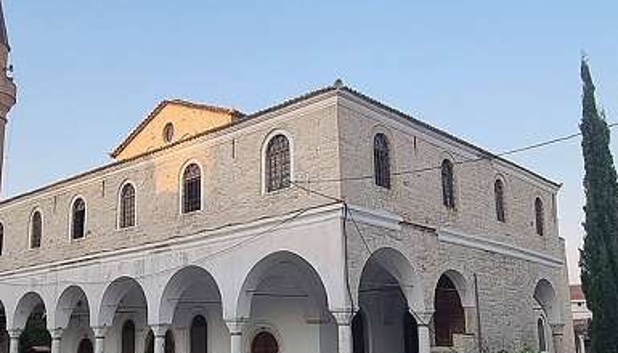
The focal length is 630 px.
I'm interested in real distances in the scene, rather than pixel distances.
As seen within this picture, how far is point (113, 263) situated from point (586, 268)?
12.6 m

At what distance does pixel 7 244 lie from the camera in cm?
2315

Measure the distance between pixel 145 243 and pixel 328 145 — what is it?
268 inches

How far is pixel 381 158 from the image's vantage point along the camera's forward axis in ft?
50.2

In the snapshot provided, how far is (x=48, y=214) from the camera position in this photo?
853 inches

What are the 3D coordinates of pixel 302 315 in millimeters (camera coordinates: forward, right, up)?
(16572, -178, -3666)

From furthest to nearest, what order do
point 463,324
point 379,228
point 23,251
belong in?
point 23,251 → point 463,324 → point 379,228

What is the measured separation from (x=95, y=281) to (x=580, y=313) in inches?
1486

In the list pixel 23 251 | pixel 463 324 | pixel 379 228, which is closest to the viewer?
pixel 379 228

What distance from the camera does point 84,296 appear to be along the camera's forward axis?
67.4ft

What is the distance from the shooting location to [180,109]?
2058 cm

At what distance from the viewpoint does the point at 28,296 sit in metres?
21.5

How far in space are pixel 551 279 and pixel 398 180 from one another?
9069 millimetres

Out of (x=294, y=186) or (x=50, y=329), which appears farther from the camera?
(x=50, y=329)

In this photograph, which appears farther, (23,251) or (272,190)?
(23,251)

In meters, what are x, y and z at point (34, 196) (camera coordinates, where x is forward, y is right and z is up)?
(22.33, -9.86, -0.72)

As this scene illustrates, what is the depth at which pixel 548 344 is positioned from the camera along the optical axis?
26020mm

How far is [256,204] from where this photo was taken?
15.1 m

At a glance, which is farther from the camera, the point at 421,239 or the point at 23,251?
the point at 23,251

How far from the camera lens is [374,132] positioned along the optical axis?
15.1 metres

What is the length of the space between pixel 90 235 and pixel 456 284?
11270 mm

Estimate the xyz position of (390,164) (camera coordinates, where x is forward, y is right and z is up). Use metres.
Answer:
(15.43, 1.96, 0.28)

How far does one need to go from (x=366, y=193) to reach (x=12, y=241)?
15250 millimetres
